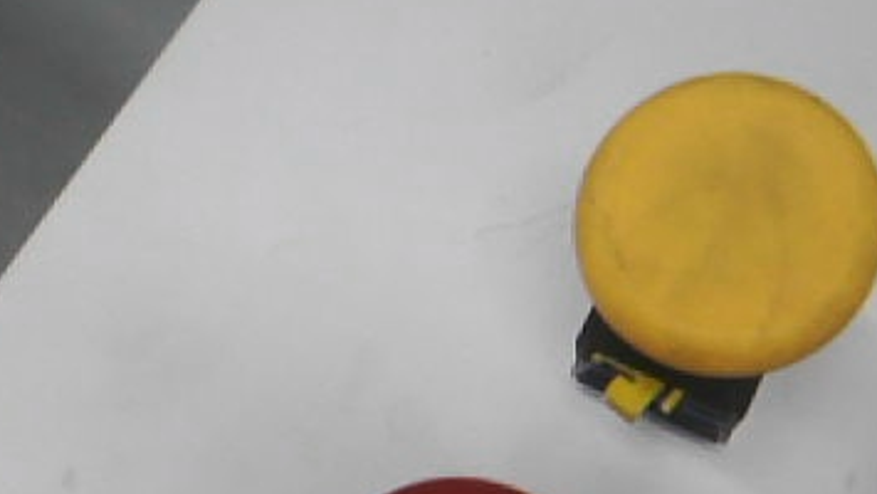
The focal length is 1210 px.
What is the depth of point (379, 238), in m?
0.232
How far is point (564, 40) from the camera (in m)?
0.235
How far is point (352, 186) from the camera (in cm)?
23.4
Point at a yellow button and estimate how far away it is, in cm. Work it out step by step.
Pixel: (732, 221)
Opposite edges: (731, 75), (731, 376)
Span in the image = 376 − 75 = 301 px
Actual span ≈ 3.8 cm
Distance from the camera = focal length × actual span / span in the image = 1210 × 3.8 / 301 = 15.3 cm
